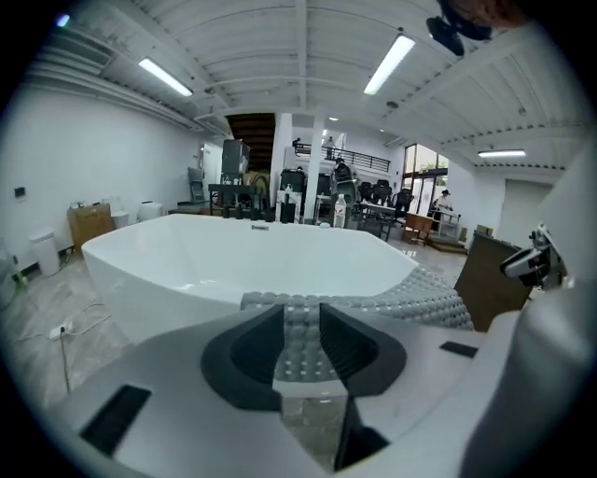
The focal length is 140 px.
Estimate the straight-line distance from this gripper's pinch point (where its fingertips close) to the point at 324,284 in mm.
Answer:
842

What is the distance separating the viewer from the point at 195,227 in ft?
2.715

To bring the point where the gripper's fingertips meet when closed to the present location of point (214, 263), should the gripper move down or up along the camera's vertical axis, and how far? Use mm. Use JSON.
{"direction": "down", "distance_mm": 129}

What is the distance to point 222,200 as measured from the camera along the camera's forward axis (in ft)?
9.629

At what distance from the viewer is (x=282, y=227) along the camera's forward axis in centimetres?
85.4

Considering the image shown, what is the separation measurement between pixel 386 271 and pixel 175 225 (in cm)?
136.4

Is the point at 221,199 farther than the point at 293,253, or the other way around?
the point at 221,199

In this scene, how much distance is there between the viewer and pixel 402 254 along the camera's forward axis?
0.571 meters

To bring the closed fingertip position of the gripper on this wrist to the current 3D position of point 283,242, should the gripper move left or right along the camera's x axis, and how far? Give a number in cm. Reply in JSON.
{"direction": "left", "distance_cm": 12.4}

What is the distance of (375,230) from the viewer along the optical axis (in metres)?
3.241

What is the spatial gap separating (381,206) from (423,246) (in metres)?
1.649

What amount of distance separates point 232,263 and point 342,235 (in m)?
0.733

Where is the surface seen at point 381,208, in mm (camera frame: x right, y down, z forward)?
(1702, -606, 2748)

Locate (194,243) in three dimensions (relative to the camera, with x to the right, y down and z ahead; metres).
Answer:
(-0.746, 0.043, 0.843)

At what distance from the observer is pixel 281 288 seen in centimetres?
90.7

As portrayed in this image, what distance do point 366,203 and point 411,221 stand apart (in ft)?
4.537

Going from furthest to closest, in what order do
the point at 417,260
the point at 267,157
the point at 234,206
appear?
1. the point at 267,157
2. the point at 234,206
3. the point at 417,260

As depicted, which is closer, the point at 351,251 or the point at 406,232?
the point at 351,251

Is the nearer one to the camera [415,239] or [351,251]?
[351,251]

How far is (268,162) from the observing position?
4.085 m

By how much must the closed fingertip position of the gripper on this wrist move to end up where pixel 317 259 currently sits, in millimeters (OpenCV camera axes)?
(90, 85, 769)

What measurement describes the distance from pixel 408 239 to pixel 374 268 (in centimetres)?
329.5

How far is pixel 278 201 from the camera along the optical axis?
97.45 inches

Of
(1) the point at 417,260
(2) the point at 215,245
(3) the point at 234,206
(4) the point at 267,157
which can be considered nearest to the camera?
(2) the point at 215,245

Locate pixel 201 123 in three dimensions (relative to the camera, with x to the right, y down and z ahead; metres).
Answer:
(-2.610, -2.937, 2.590)

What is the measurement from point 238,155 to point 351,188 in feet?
8.600

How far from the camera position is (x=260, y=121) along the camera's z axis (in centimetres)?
289.9
